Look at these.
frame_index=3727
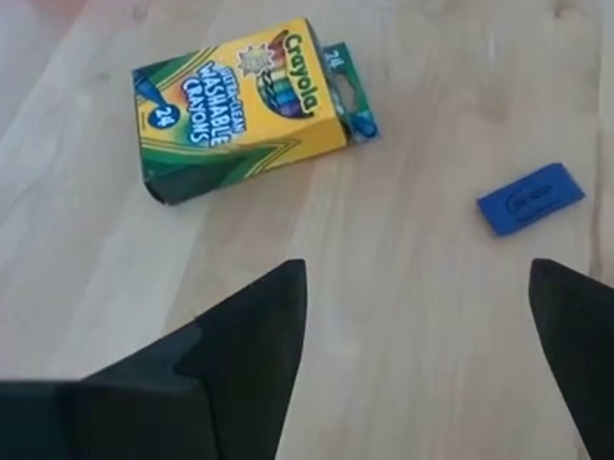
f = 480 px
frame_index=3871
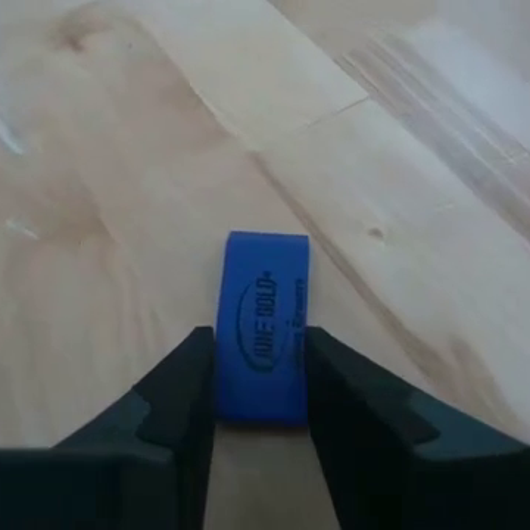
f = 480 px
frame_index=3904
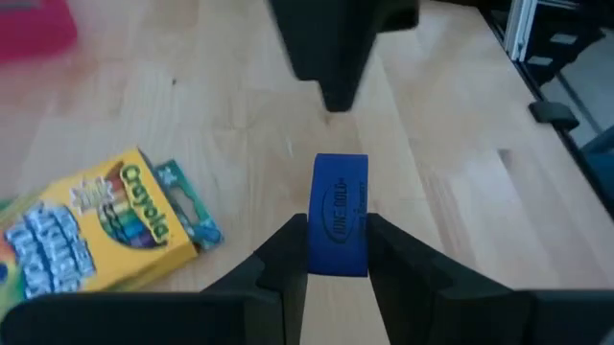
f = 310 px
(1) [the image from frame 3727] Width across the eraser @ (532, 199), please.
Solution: about 0.9 inches
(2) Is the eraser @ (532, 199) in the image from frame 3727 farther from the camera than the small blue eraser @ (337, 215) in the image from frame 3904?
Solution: yes
